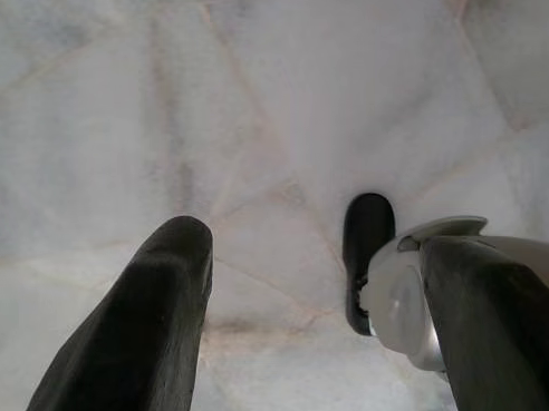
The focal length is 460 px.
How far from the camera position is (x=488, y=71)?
2.004ft

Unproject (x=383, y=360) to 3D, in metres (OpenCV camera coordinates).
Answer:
(0.155, 0.221, 0.635)

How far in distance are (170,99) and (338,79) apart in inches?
9.24

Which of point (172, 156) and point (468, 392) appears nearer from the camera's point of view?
point (468, 392)

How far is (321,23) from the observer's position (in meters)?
0.62

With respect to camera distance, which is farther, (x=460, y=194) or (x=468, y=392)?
(x=460, y=194)

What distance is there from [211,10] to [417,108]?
312mm

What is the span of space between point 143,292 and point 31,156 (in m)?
0.68

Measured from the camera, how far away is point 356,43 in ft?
2.02

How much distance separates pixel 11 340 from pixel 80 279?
14.5 cm

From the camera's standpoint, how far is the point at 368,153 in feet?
2.05

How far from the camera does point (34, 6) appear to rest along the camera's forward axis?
647 millimetres

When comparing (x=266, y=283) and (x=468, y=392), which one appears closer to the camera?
(x=468, y=392)

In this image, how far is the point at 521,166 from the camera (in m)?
0.62

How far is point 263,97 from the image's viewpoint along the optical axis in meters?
0.63

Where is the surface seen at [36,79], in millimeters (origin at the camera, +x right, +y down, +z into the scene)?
(-338, -179, 653)

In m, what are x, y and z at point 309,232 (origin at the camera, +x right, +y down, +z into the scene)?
(0.049, 0.038, 0.635)

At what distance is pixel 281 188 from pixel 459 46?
30.8 centimetres

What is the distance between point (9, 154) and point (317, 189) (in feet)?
1.46

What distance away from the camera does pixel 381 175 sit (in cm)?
62.5

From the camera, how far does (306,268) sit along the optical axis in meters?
0.64
